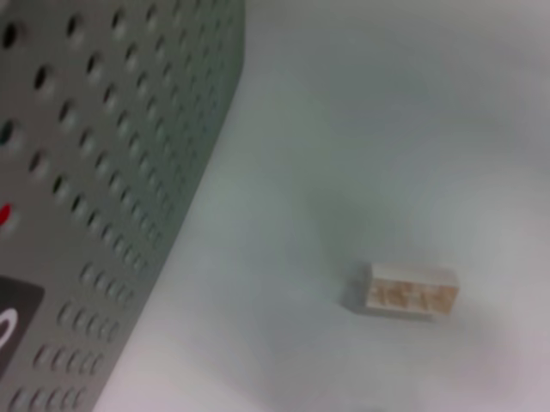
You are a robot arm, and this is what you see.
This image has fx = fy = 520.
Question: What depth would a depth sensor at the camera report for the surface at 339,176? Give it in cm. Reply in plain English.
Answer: The estimated depth of the surface at 339,176 from the camera is 21.3 centimeters.

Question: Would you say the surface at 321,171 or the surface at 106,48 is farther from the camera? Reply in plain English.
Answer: Of the two, the surface at 321,171 and the surface at 106,48, the farther is the surface at 321,171.

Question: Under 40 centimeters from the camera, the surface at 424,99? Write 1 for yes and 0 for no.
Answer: 1

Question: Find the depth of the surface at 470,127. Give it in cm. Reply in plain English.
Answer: The estimated depth of the surface at 470,127 from the camera is 22.1 centimeters.

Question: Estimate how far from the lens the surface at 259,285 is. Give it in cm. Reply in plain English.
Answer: In camera coordinates, the surface at 259,285 has a depth of 19.8 centimeters.

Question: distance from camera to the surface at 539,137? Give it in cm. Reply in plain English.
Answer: From where the picture was taken, the surface at 539,137 is about 22.1 centimeters away.

